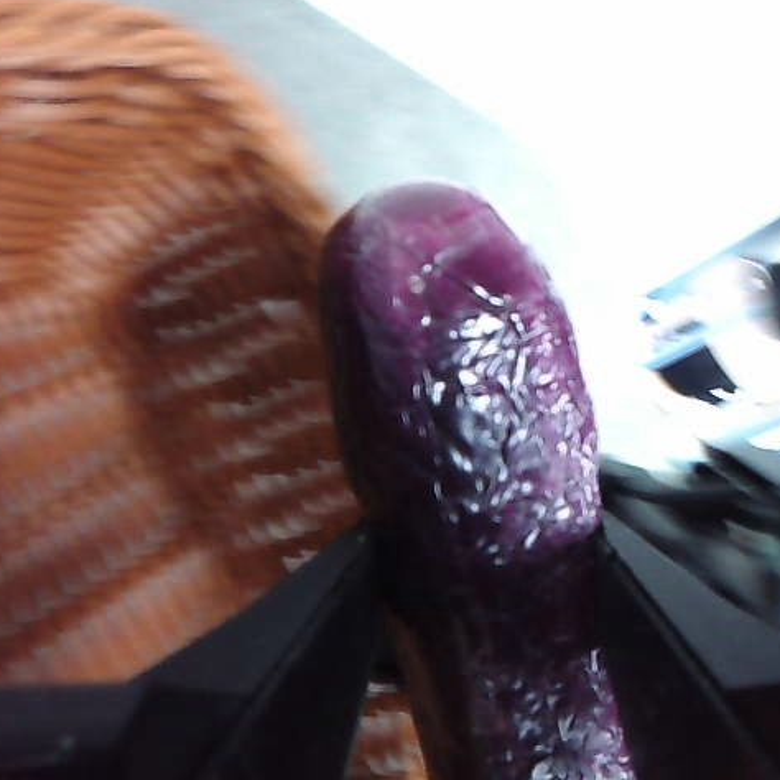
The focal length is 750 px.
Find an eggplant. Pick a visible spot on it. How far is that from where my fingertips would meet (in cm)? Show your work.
Where the fingertips would meet: at (487, 537), depth ≈ 13.3 cm
Eggplant: at (468, 486), depth ≈ 11.1 cm
Forward = object depth − fingertip depth = 11.1 − 13.3 = -2.2 cm
Right of the fingertips ≈ -0.3 cm
Down from the fingertips ≈ -1.2 cm
Total distance = √(forward² + right² + down²) = √((-2.2)² + (-0.3)² + (-1.2)²) = 2.5 cm
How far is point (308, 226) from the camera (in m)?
0.220
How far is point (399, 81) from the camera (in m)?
0.780
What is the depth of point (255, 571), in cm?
23.6
